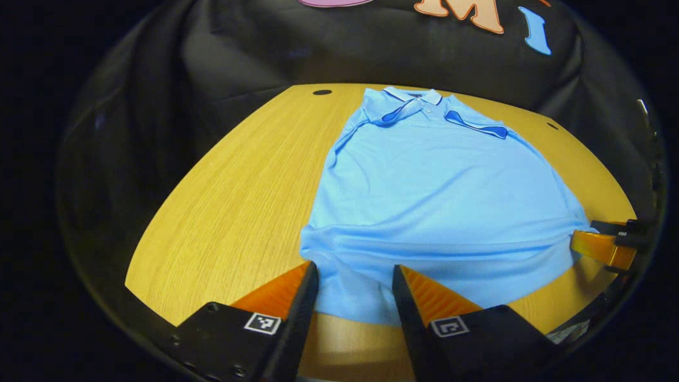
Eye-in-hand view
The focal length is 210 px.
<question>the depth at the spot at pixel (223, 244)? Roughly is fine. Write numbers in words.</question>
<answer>seventeen centimetres</answer>
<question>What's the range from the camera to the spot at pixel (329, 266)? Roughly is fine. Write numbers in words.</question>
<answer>fifteen centimetres</answer>
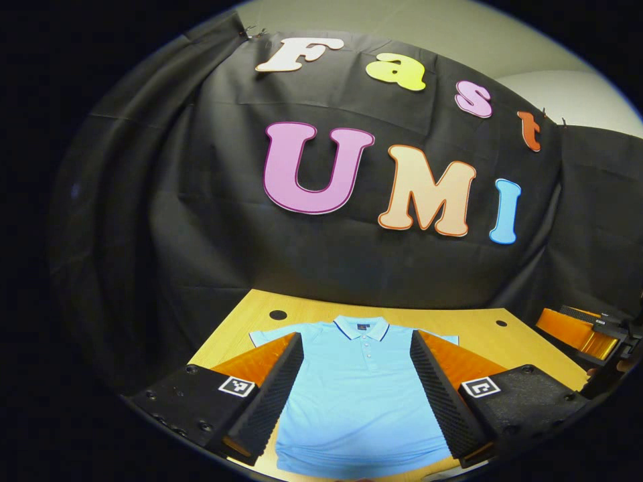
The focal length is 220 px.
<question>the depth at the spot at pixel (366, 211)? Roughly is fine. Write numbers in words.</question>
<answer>sixty-one centimetres</answer>
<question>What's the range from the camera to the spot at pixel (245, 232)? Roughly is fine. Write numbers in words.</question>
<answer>sixty-five centimetres</answer>
